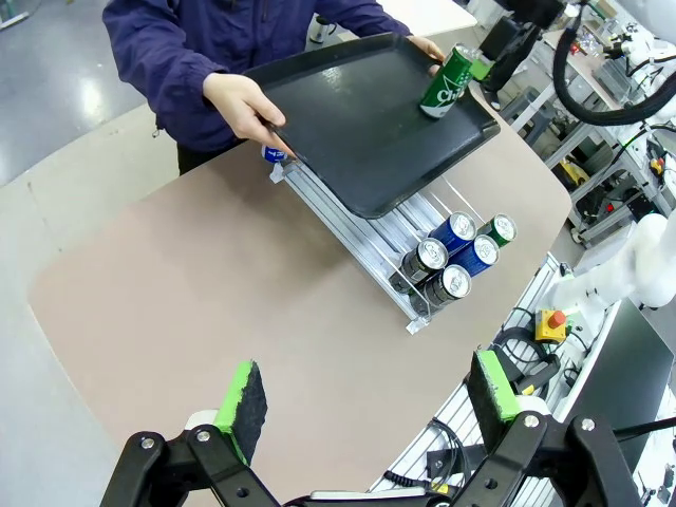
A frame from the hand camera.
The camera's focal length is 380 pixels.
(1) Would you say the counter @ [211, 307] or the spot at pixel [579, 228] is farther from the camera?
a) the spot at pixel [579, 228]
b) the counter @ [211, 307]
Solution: a
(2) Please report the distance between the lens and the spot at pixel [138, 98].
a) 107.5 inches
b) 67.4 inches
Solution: b
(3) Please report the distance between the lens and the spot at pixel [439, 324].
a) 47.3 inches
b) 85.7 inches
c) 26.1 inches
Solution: c
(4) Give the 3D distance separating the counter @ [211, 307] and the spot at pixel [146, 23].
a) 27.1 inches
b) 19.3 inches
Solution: b
